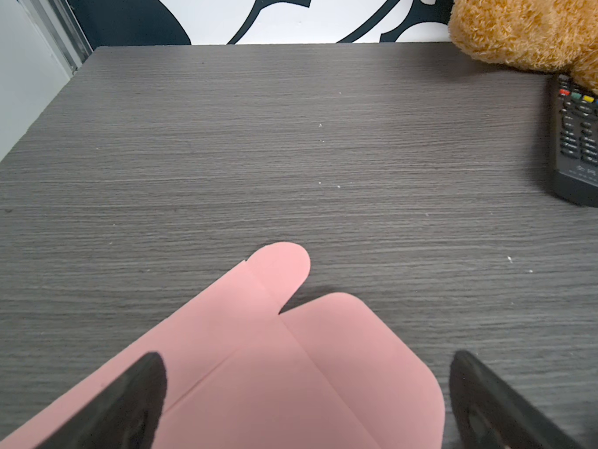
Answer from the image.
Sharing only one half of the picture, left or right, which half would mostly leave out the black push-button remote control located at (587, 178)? left
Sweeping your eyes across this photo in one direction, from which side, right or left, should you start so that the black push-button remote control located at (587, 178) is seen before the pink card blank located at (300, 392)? right
